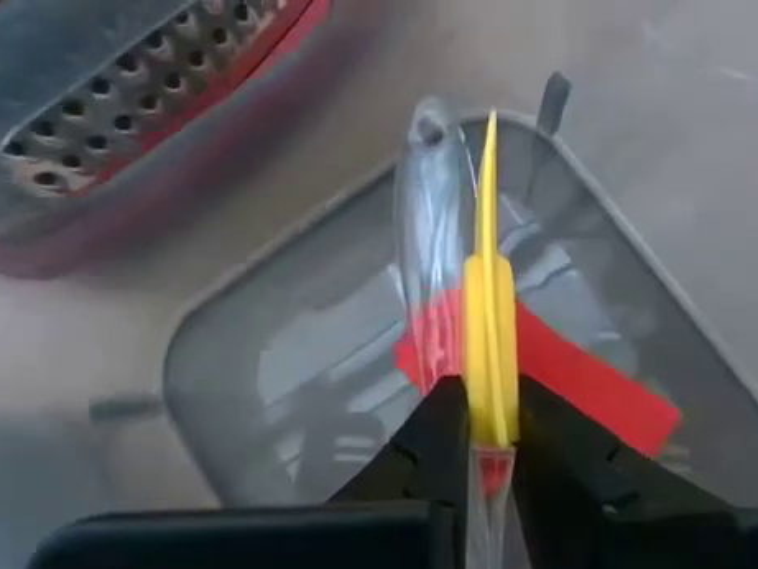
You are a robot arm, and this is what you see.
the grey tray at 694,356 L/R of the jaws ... right
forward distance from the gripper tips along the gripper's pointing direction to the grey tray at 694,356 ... 1.5cm
